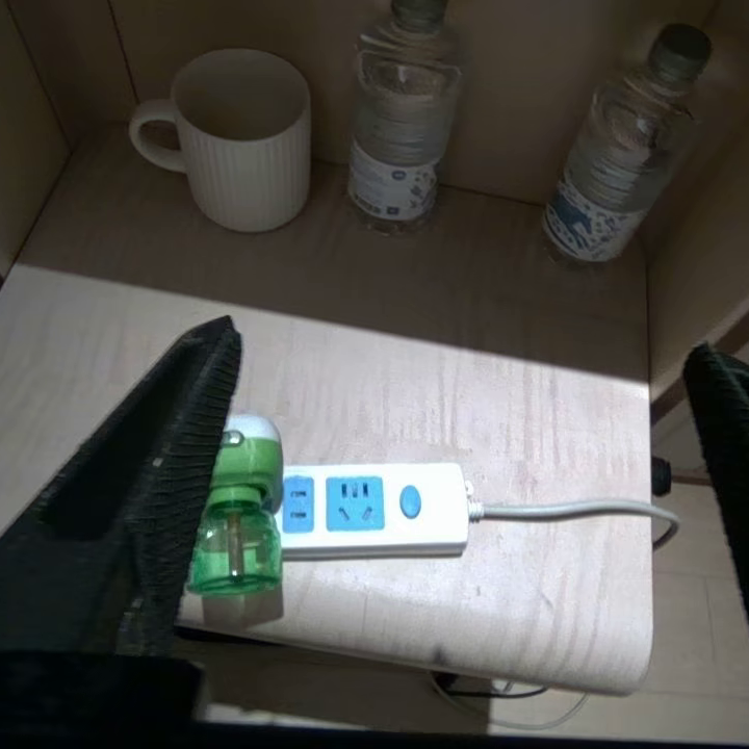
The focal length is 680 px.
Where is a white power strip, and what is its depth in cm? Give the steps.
Pixel: (362, 511)
Opposite edges: (372, 464), (374, 555)
Span in pixels = √((374 - 372)² + (555 - 464)²) = 91 px
Actual span ≈ 5.8 cm
Distance = focal length × actual span / span in pixels = 680 × 5.8 / 91 = 43.3 cm
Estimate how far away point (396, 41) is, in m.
0.416
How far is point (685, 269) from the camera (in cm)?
50.8
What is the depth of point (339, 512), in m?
0.411
